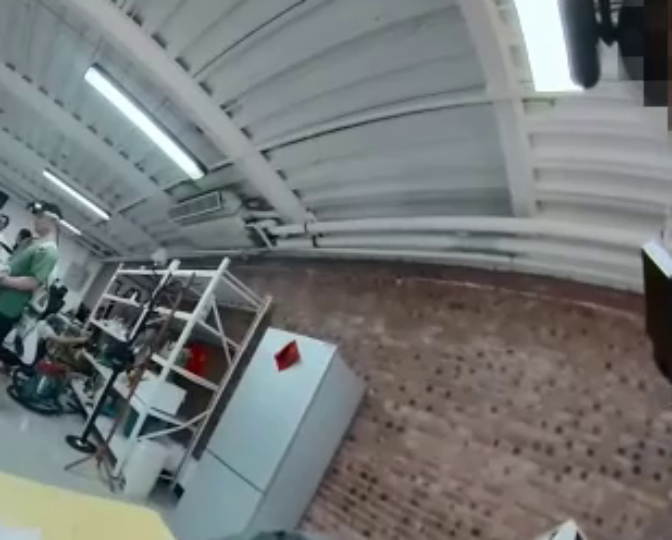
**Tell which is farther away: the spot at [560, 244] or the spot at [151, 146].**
The spot at [151, 146].

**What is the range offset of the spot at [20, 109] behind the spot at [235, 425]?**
1.47 m.

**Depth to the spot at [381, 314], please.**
2.39 m.

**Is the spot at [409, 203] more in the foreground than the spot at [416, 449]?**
No.

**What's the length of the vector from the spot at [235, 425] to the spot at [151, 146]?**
3.11 m.

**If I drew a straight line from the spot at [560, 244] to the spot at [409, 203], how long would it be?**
1.17 m.

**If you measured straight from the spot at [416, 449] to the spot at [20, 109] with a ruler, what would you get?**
5.61 m.

